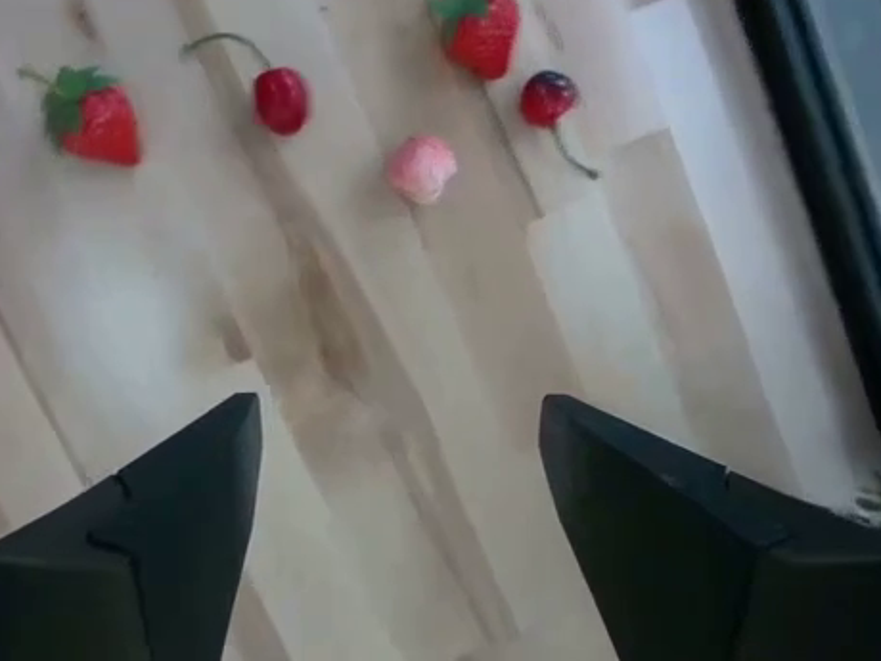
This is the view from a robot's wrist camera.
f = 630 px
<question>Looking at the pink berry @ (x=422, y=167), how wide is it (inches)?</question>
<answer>1.1</answer>
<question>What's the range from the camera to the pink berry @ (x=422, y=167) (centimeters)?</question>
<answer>25.3</answer>
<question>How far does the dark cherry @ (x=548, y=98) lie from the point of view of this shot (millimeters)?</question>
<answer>265</answer>
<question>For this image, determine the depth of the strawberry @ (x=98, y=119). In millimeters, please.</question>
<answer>227</answer>
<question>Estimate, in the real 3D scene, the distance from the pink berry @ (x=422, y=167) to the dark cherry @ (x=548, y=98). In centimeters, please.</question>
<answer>6.5</answer>
